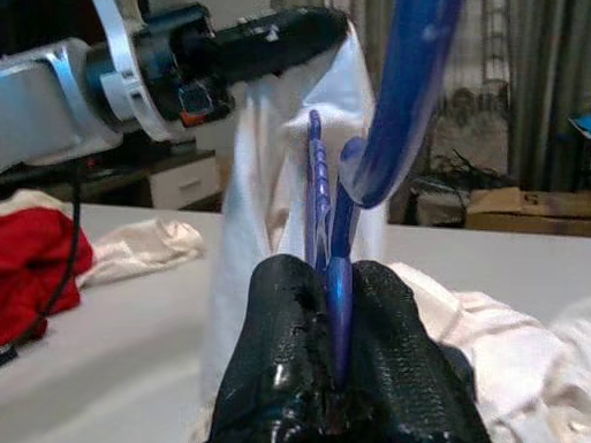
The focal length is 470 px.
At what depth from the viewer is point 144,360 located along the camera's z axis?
0.458 meters

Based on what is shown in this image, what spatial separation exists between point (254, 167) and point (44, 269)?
47.8 cm

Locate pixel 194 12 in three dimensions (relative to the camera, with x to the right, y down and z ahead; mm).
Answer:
(-53, -108, 241)

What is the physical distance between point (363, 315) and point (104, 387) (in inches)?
16.56

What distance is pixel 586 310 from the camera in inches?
16.94

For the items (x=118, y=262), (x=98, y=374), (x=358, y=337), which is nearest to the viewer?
(x=358, y=337)

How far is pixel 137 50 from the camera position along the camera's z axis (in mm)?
236

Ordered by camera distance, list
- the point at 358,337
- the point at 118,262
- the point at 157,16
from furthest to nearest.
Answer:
the point at 118,262 → the point at 157,16 → the point at 358,337

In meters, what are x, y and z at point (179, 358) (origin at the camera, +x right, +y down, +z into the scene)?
(-0.118, 0.139, 0.458)

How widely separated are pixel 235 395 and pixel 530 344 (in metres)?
0.372

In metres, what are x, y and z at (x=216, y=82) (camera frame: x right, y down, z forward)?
(-0.043, -0.073, 0.246)

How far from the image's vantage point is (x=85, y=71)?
9.79 inches

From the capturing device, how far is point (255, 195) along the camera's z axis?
0.823 ft

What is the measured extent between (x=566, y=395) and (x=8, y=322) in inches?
21.51

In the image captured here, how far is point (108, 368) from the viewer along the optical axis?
450mm

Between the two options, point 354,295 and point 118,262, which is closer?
point 354,295

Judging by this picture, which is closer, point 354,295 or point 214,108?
point 354,295

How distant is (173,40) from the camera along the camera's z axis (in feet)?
0.778

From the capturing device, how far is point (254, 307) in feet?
0.253

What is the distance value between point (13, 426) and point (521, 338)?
0.430 meters

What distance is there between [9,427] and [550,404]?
422mm

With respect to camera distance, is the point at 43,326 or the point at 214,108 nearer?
the point at 214,108

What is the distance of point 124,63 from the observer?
9.17 inches
